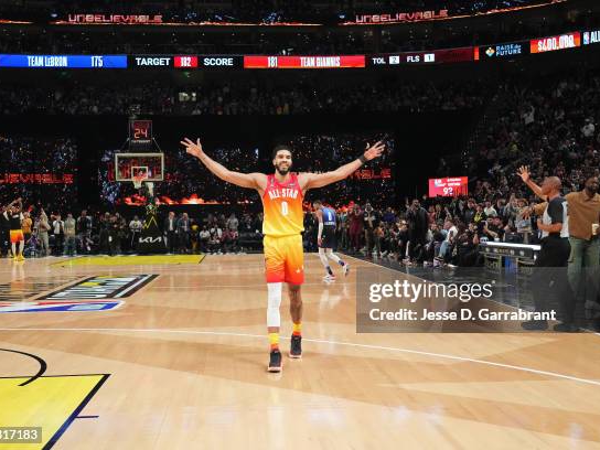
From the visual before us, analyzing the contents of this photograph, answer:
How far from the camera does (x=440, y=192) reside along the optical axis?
98.4 feet

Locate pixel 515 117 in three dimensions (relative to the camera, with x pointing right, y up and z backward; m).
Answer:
(10.16, 5.07, -31.07)

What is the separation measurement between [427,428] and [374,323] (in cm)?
427

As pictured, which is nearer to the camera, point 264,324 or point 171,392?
point 171,392

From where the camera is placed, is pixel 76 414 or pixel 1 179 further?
pixel 1 179

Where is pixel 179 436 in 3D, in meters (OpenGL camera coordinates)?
(-0.75, -1.32, -4.10)

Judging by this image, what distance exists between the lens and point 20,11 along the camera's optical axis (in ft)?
116

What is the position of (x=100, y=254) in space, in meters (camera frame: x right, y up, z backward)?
(-8.46, -1.24, -27.90)

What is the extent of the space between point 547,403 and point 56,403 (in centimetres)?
360

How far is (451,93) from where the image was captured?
34.8 metres

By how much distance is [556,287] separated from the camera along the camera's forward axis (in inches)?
318

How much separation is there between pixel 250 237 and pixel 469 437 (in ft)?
84.1

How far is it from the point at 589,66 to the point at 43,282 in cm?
2777

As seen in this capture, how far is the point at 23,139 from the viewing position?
3422 centimetres

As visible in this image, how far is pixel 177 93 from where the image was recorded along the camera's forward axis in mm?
35768

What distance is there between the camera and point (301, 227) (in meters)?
6.36

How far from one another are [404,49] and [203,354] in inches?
1275

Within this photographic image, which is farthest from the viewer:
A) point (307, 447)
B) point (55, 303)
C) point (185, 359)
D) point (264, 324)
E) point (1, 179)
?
point (1, 179)

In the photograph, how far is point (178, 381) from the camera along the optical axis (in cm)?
560

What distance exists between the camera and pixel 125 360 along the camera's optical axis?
6469mm

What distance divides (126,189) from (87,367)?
2923 centimetres

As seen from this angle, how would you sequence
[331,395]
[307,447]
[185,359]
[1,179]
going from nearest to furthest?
[307,447]
[331,395]
[185,359]
[1,179]

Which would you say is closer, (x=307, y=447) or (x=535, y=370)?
(x=307, y=447)
